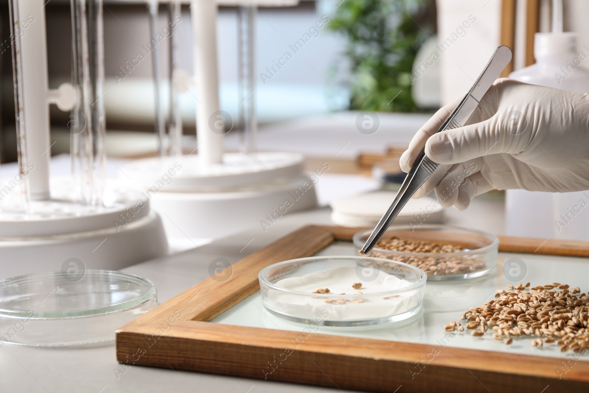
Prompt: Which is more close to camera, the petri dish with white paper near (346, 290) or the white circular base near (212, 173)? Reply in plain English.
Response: Of the petri dish with white paper near (346, 290) and the white circular base near (212, 173), the lower depth value goes to the petri dish with white paper.

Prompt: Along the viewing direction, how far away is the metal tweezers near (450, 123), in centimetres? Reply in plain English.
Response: The z-distance from the camera to the metal tweezers near (450, 123) is 55.5 centimetres.

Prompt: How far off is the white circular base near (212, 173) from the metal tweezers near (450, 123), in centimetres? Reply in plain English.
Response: The direct distance between the metal tweezers near (450, 123) and the white circular base near (212, 173) works out to 29.7 centimetres.

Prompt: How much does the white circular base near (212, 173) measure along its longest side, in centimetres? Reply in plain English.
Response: The overall length of the white circular base near (212, 173) works out to 16.3 centimetres.

